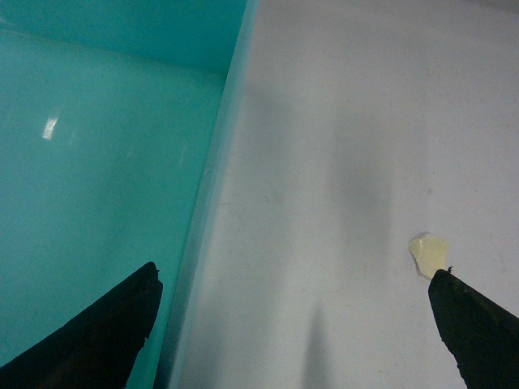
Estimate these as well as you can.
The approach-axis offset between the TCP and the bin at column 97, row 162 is 102 mm.
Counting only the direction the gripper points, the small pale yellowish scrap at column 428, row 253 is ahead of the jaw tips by 77 mm.
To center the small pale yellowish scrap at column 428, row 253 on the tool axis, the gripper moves 86 mm right and 53 mm down.
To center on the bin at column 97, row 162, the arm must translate left.
